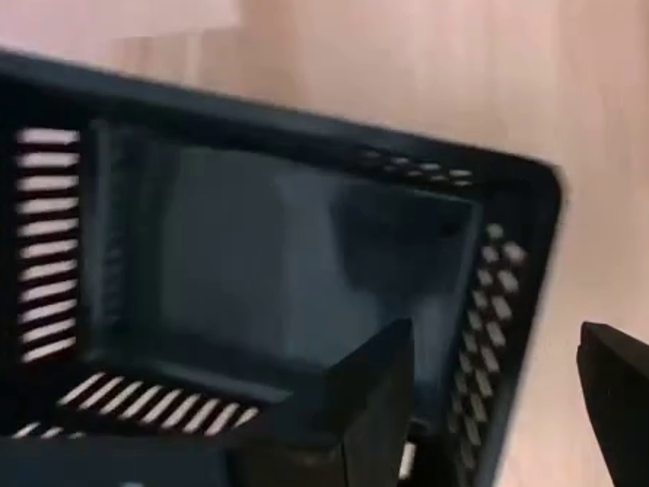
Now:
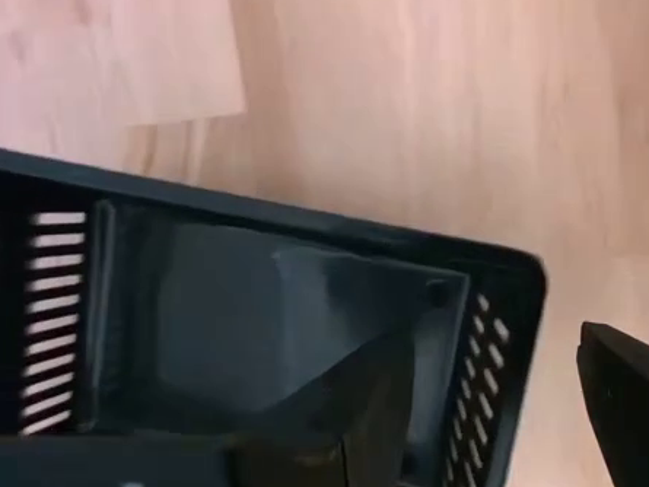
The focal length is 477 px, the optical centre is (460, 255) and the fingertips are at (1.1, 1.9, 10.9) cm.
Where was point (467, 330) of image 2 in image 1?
[475, 264]
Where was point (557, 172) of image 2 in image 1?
[578, 91]
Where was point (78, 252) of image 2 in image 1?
[71, 174]
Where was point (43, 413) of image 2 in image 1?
[46, 339]
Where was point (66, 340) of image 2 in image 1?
[65, 266]
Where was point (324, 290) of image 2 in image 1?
[330, 215]
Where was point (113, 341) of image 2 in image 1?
[114, 271]
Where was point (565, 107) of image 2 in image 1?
[587, 17]
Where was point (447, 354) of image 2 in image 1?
[455, 287]
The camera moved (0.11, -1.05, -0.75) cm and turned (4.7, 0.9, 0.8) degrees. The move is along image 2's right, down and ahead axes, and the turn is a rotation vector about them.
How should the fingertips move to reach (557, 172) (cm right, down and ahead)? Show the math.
In image 1: (578, 91)
Lens distortion: small
Without the rotation = (578, 91) rotated by (-4.7, -0.9, -0.8) degrees = (565, 133)
Shift in y = 133 - 172 = -39 px
Pixels from centre = 133 - 255 = -122 px
Depth = (focal length × move down - pixels from centre × move ahead) / shift = (477 × (-1.05) - (-122) × (-0.75)) / (-39) = (-500.85 - 91.5) / (-39) = -592.35 / (-39) = 15.2 cm
Right of the camera = (x - centre x) × depth / focal length = (557 - 460) × 15.2 / 477 = 3.1 cm
Down from the camera = (y - centre y) × depth / focal length = (172 - 255) × 15.2 / 477 = -2.6 cm
From the fingertips = (right, down, depth) - fingertips = (3.1, -2.6, 15.2) - (1.1, 1.9, 10.9) = (2.0, -4.5, 4.3) cm
Would closing now pinch that exact spot? no
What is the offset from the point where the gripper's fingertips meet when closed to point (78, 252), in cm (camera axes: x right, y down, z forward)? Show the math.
In image 1: (71, 174)
Lens distortion: small
Without the rotation = (71, 174) rotated by (-4.7, -0.9, -0.8) degrees = (62, 218)
Shift in y = 218 - 252 = -34 px
Pixels from centre = 218 - 255 = -37 px
Depth = (focal length × move down - pixels from centre × move ahead) / shift = (477 × (-1.05) - (-37) × (-0.75)) / (-34) = (-500.85 - 27.75) / (-34) = -528.6 / (-34) = 15.5 cm
Right of the camera ≈ -12.6 cm
Down from the camera ≈ -0.1 cm
From the fingertips = (right, down, depth) - fingertips = (-12.6, -0.1, 15.5) - (1.1, 1.9, 10.9) = (-13.7, -2.0, 4.6) cm
Would closing now pinch that exact spot? no
